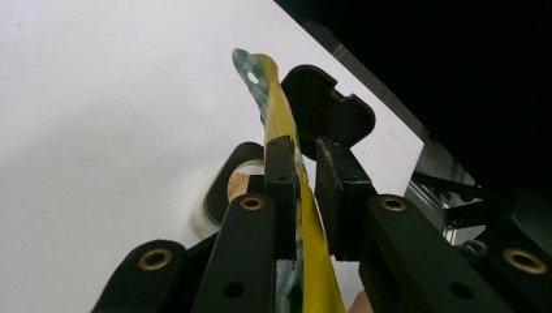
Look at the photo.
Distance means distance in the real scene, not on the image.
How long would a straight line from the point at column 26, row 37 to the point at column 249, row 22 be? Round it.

About 25 cm.

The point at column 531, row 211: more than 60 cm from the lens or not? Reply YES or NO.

NO.

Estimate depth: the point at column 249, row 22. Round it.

About 40 cm.

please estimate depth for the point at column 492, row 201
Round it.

About 126 cm.

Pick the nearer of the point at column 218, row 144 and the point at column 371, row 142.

The point at column 218, row 144.

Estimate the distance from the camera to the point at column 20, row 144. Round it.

About 24 cm.

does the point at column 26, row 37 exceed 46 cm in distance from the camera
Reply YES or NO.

NO.

